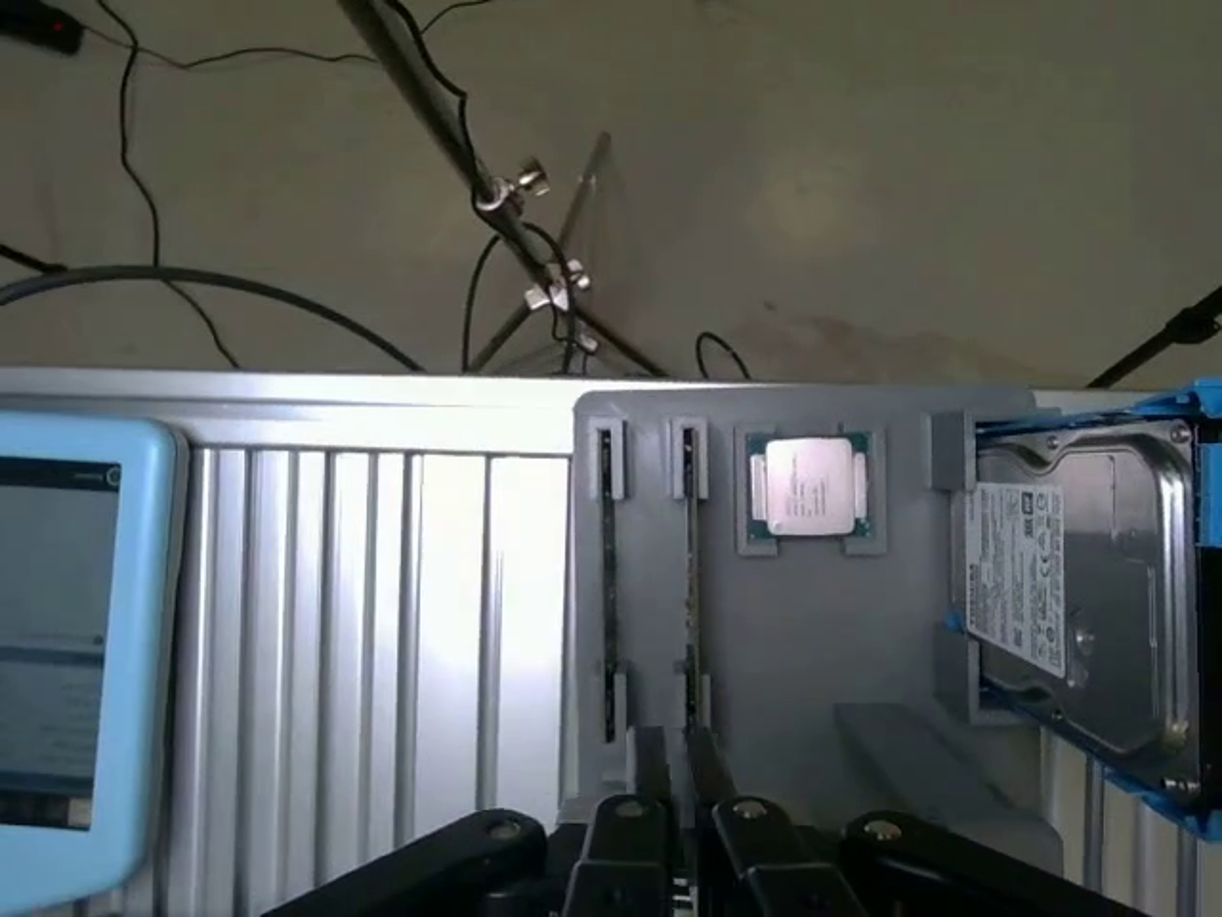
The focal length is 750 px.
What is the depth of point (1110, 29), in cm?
120.9
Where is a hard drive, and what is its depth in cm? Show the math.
Pixel: (1083, 568)
Edges: (1087, 429), (1090, 752)
Size in the image = sqrt((1090 - 1087)^2 + (752 - 429)^2) = 323 px
Physical size: about 9.8 cm
Distance from the camera = focal length * physical size / size in the image = 750 * 9.8 / 323 = 22.8 cm
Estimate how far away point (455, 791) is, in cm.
35.7
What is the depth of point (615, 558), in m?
0.345
